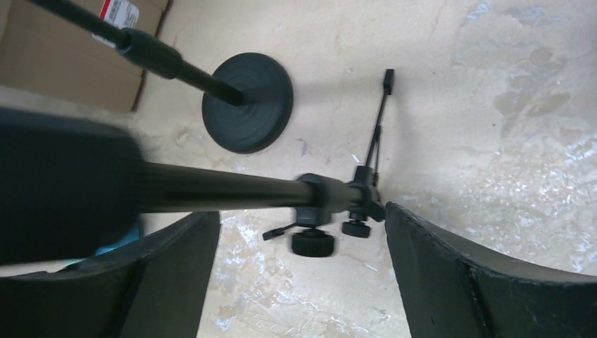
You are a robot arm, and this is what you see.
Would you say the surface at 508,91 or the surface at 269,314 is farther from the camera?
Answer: the surface at 269,314
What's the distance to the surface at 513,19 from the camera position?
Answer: 244 millimetres
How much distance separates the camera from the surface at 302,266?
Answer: 296 millimetres
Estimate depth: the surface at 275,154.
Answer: 318 millimetres
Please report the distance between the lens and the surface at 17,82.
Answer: 281 millimetres
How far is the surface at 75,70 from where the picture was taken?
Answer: 323 millimetres
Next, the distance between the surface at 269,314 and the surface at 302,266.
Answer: 62 millimetres
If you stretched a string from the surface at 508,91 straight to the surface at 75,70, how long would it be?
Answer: 418 millimetres
